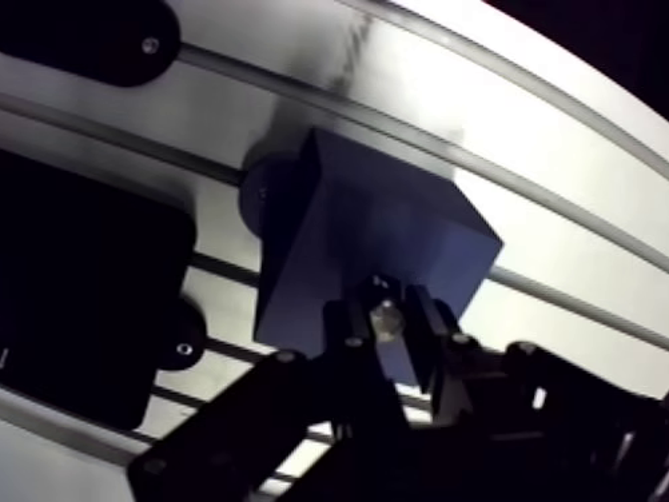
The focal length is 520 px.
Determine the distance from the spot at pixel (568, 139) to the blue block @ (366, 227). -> ~13.7 cm
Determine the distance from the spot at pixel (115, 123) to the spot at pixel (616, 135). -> ~26.2 cm
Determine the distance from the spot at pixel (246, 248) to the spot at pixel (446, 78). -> ~13.0 cm
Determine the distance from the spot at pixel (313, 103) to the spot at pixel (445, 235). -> ~9.4 cm
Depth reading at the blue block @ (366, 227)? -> Depth: 17.8 cm.
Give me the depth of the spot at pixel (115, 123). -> The spot at pixel (115, 123) sits about 22.3 cm away.
